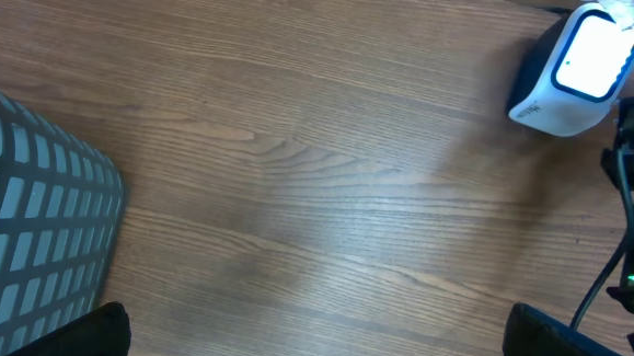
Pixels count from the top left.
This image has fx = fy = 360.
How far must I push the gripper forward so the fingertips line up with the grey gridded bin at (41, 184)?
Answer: Roughly 5.9 in ahead of the tips.
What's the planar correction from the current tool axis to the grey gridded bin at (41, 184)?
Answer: Move the gripper 7.3 in to the left and 1.0 in down.
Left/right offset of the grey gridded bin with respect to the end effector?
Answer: About 7.3 in to the left, I think.
